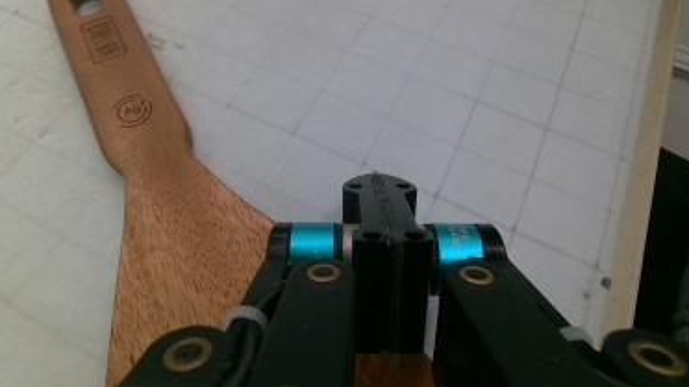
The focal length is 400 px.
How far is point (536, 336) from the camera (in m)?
0.055
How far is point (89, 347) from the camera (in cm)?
10.0
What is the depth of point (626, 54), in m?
0.145
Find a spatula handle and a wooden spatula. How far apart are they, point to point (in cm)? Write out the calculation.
Spatula handle: at (139, 123), depth ≈ 12.2 cm
Wooden spatula: at (193, 237), depth ≈ 9.5 cm
Difference across the image ≈ 4.1 cm
Depth difference = 12.2 - 9.5 = 2.7 cm
Straight-line distance = √(difference across the image² + depth difference²) = √(4.1² + 2.7²) = 4.9 cm
